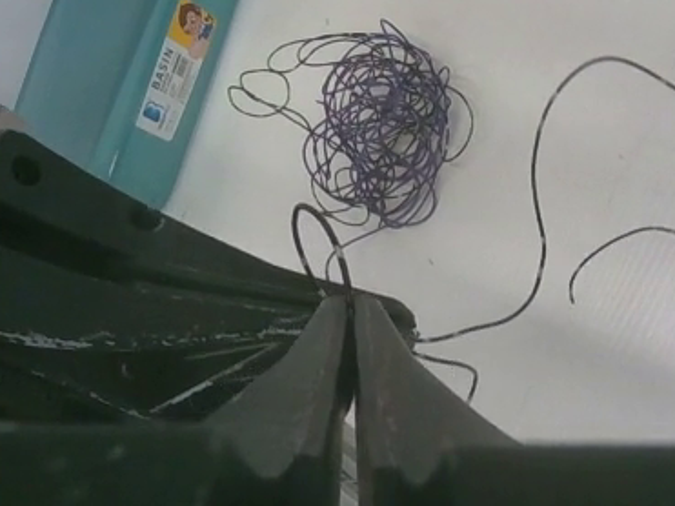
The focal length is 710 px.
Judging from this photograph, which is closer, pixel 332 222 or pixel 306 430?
pixel 306 430

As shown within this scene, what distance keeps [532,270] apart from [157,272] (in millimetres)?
298

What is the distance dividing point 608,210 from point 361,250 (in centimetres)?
18.0

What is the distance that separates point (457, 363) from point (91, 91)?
60.1 cm

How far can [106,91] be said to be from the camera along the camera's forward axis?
853mm

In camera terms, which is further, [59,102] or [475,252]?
[59,102]

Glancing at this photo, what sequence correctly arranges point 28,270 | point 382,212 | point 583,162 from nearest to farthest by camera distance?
point 28,270 < point 583,162 < point 382,212

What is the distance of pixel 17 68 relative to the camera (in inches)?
32.03

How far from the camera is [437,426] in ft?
0.262

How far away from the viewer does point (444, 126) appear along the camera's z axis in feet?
1.607

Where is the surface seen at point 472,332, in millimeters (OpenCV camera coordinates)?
(85, 48, 446)

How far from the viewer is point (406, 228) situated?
49.6 centimetres

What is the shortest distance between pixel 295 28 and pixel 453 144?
21.9 cm

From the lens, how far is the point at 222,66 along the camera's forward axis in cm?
68.1

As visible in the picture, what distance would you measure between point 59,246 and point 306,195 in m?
0.400

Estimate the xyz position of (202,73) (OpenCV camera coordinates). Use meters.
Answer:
(-0.130, -0.175, 0.685)

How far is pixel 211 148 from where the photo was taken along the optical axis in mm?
662

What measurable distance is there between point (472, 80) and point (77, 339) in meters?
0.377

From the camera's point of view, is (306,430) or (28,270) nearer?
(306,430)

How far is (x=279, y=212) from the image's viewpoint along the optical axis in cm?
58.3

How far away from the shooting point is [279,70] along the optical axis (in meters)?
0.622

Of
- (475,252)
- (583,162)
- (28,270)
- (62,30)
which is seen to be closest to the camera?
(28,270)

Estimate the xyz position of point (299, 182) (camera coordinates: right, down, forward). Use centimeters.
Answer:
(-3.0, -5.8, 57.6)
